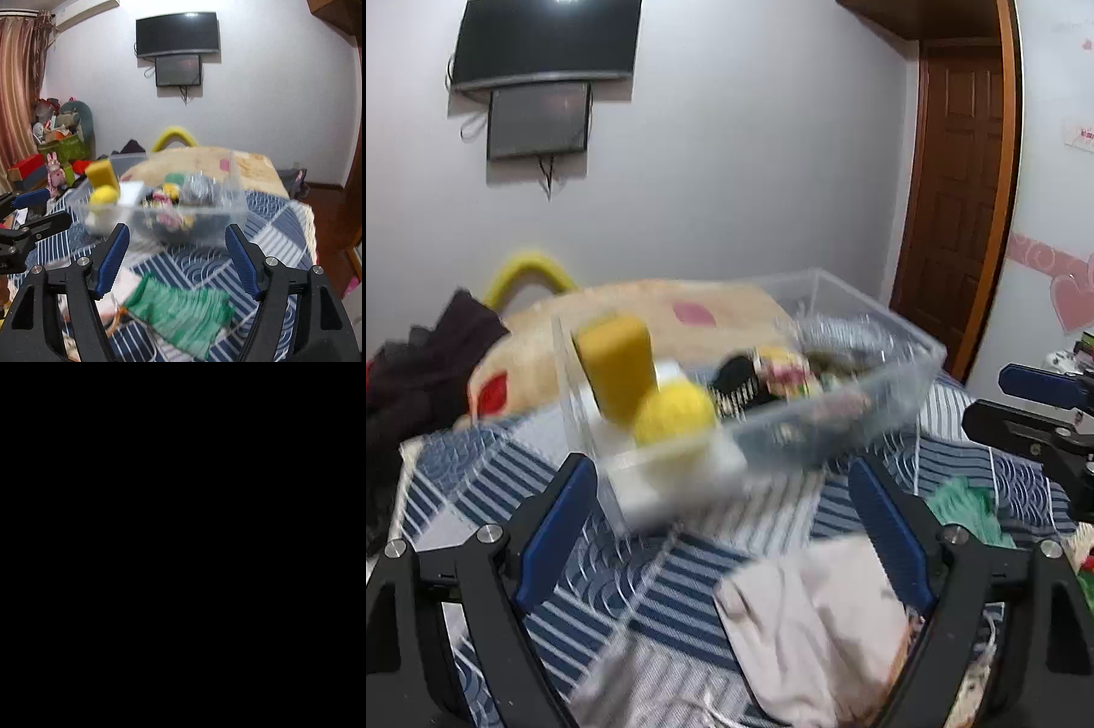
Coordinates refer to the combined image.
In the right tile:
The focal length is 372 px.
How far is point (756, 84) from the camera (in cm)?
135.3
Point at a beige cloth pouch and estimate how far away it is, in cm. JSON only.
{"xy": [814, 621], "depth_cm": 13.3}
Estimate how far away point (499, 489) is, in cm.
20.5
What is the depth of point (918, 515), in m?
0.07
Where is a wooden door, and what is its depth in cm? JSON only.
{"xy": [953, 199], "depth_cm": 166.4}
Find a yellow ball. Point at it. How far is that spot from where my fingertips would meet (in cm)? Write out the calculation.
Where the fingertips would meet: at (722, 456), depth ≈ 13.1 cm
Yellow ball: at (676, 417), depth ≈ 17.7 cm
Ahead = object depth - fingertip depth = 17.7 - 13.1 = 4.6 cm
Right of the fingertips ≈ -2.3 cm
Down from the fingertips ≈ -0.7 cm
Distance = √(ahead² + right² + down²) = √(4.6² + (-2.3)² + (-0.7)²) = 5.2 cm
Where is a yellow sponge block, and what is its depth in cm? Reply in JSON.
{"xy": [618, 369], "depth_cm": 19.1}
